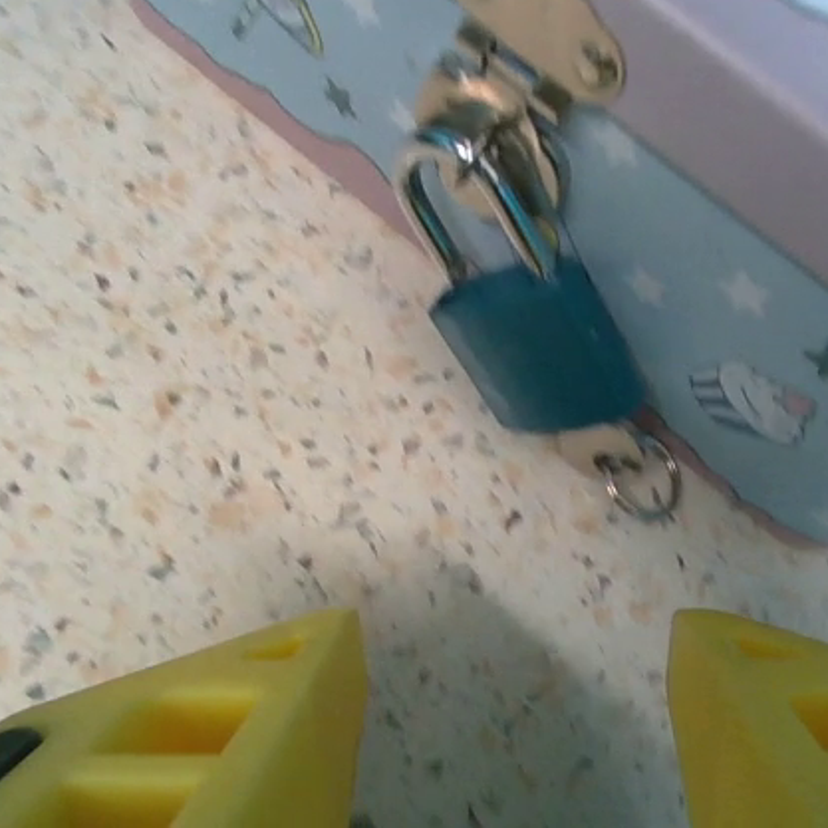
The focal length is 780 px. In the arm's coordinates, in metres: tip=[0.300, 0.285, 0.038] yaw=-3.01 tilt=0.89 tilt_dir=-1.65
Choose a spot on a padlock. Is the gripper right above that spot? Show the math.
Padlock: at (533, 350)
Spot straight below the gripper: (472, 657)
Offset right in the image ≈ 0.003 m
Offset up in the image ≈ 0.040 m
Image right, in the arm's axes = (cos(yaw), sin(yaw)) = (cos(-3.01), sin(-3.01)) = (-0.991, -0.131)
Image up, in the arm's axes = (-sin(yaw), cos(yaw)) = (0.131, -0.991)
Move = offset right × image right + offset up × image up = 0.003 × (-0.991, -0.131) + 0.040 × (0.131, -0.991) = (0.002, -0.040) m
Goal = tip + move = (0.300, 0.285) + (0.002, -0.040) = (0.302, 0.245) m
Distance to move = √(0.002² + (-0.040)²) = 0.040 m
Lined up (within 0.02 m)? 0.040 ≥ 0.02, so no
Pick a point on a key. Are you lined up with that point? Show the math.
Key: at (632, 463)
Spot straight below the gripper: (472, 657)
Offset right in the image ≈ 0.025 m
Offset up in the image ≈ 0.030 m
Image right, in the arm's axes = (cos(yaw), sin(yaw)) = (cos(-3.01), sin(-3.01)) = (-0.991, -0.131)
Image up, in the arm's axes = (-sin(yaw), cos(yaw)) = (0.131, -0.991)
Move = offset right × image right + offset up × image up = 0.025 × (-0.991, -0.131) + 0.030 × (0.131, -0.991) = (-0.021, -0.033) m
Goal = tip + move = (0.300, 0.285) + (-0.021, -0.033) = (0.279, 0.252) m
Distance to move = √((-0.021)² + (-0.033)²) = 0.039 m
Lined up (within 0.02 m)? 0.039 ≥ 0.02, so no
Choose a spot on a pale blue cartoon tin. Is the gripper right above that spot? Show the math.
Pale blue cartoon tin: at (801, 332)
Spot straight below the gripper: (472, 657)
Offset right in the image ≈ 0.030 m
Offset up in the image ≈ 0.034 m
Image right, in the arm's axes = (cos(yaw), sin(yaw)) = (cos(-3.01), sin(-3.01)) = (-0.991, -0.131)
Image up, in the arm's axes = (-sin(yaw), cos(yaw)) = (0.131, -0.991)
Move = offset right × image right + offset up × image up = 0.030 × (-0.991, -0.131) + 0.034 × (0.131, -0.991) = (-0.025, -0.038) m
Goal = tip + move = (0.300, 0.285) + (-0.025, -0.038) = (0.275, 0.247) m
Distance to move = √((-0.025)² + (-0.038)²) = 0.045 m
Lined up (within 0.02 m)? 0.045 ≥ 0.02, so no
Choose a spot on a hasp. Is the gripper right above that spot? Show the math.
Hasp: at (533, 14)
Spot straight below the gripper: (472, 657)
Offset right in the image ≈ -0.007 m, after correcting for the viewing angle (in raw pixels, the point is right of the landing spot)
Offset up in the image ≈ 0.059 m
Image right, in the arm's axes = (cos(yaw), sin(yaw)) = (cos(-3.01), sin(-3.01)) = (-0.991, -0.131)
Image up, in the arm's axes = (-sin(yaw), cos(yaw)) = (0.131, -0.991)
Move = offset right × image right + offset up × image up = -0.007 × (-0.991, -0.131) + 0.059 × (0.131, -0.991) = (0.015, -0.058) m
Goal = tip + move = (0.300, 0.285) + (0.015, -0.058) = (0.315, 0.227) m
Distance to move = √(0.015² + (-0.058)²) = 0.060 m
Lined up (within 0.02 m)? 0.060 ≥ 0.02, so no
